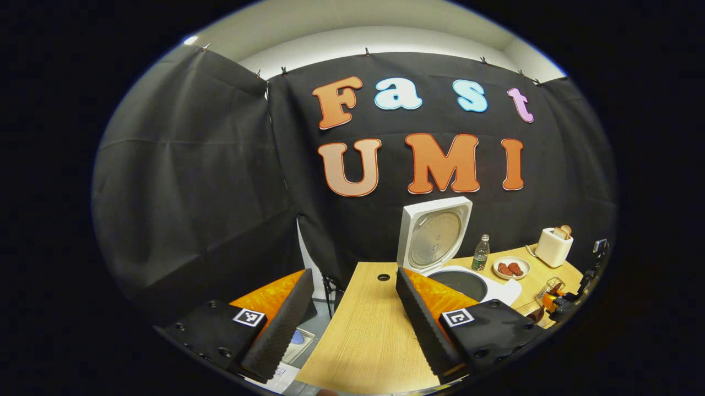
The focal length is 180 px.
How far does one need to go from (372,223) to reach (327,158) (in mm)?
455

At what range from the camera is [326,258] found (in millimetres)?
1086

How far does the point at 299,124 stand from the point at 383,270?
1.005 meters

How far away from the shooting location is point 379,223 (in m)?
0.907

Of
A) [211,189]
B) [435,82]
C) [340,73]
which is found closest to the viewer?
[211,189]

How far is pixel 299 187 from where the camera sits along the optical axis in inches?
38.39

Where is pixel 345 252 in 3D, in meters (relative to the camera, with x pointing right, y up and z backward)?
(-0.047, -0.385, -1.079)

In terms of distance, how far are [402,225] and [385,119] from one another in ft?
1.990

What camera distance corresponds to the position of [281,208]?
2.903 feet

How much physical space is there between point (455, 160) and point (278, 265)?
1.023 m

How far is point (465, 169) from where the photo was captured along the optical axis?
0.696 meters

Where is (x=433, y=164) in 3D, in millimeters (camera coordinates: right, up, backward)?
(373, 185, -732)

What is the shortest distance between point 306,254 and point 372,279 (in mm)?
531

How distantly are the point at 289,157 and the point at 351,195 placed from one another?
42.9 cm

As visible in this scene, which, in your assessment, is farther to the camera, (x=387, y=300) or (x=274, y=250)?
(x=274, y=250)

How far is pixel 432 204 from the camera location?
1.336 feet

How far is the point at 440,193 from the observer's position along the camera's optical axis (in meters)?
0.760

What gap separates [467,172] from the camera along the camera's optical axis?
697mm

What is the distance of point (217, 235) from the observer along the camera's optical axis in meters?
0.472

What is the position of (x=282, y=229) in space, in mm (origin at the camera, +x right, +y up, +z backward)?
(-364, -174, -861)

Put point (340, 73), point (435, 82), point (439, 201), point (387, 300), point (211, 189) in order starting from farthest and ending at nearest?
point (340, 73) → point (435, 82) → point (387, 300) → point (211, 189) → point (439, 201)

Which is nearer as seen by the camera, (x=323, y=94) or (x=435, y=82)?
(x=435, y=82)
